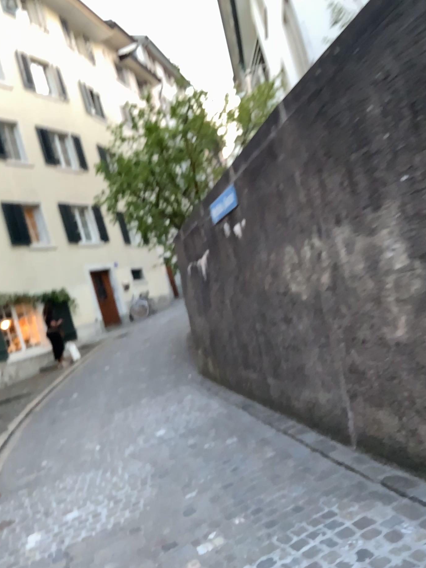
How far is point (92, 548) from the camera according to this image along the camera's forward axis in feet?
10.3

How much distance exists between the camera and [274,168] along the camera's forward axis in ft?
12.4

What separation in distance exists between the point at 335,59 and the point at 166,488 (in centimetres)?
310

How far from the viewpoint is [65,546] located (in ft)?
10.7

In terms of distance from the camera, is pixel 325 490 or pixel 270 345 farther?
pixel 270 345

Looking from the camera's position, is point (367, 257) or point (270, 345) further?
point (270, 345)

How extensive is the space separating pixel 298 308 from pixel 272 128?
138cm

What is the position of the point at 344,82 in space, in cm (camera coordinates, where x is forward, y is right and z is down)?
(278, 74, -114)

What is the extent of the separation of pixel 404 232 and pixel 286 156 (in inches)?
50.3

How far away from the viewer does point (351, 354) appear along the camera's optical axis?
321 cm

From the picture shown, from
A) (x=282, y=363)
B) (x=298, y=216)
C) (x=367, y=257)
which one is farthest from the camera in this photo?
(x=282, y=363)

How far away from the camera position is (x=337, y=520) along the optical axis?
2596 millimetres

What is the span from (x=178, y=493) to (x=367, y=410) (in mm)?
1454

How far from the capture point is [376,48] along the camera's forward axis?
251 cm

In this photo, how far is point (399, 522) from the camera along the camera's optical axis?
2.44m

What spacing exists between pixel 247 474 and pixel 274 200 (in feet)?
6.72

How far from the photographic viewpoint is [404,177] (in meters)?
2.48

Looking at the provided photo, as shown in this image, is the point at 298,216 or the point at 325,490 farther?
the point at 298,216

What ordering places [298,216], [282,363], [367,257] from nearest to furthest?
[367,257] < [298,216] < [282,363]

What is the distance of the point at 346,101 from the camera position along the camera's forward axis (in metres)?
2.79

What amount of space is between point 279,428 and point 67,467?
6.92 feet

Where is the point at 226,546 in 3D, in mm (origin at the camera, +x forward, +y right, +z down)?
(2657, 73, 1399)

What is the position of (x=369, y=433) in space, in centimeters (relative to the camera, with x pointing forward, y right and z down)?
(315, 99, 94)
